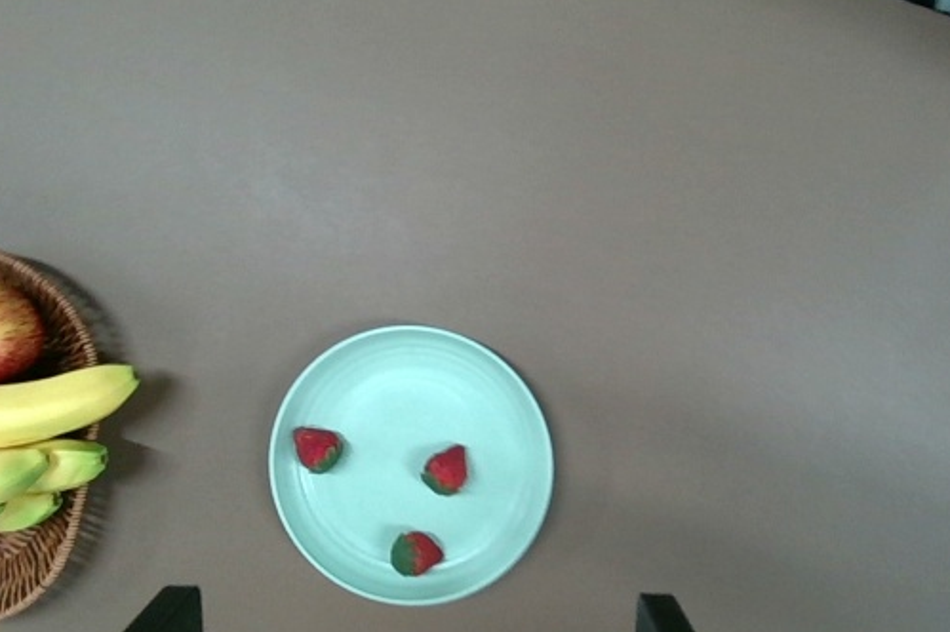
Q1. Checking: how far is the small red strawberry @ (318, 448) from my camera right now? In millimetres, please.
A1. 519

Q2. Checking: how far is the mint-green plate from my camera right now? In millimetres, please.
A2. 536

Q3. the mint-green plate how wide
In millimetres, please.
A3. 200

